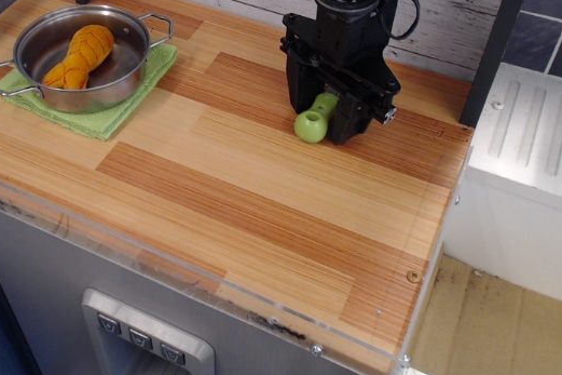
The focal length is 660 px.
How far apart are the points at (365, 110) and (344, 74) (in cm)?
3.0
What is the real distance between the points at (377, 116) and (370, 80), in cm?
2.7
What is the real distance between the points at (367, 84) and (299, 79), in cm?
5.5
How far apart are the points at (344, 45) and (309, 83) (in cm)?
6.6
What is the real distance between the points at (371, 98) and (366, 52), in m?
0.031
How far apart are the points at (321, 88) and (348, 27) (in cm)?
9.1
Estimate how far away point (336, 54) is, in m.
0.422
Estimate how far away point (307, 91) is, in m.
0.478
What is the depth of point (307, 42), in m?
0.442
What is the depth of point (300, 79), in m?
0.463
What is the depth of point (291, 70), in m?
0.464
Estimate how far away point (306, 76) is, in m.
0.466
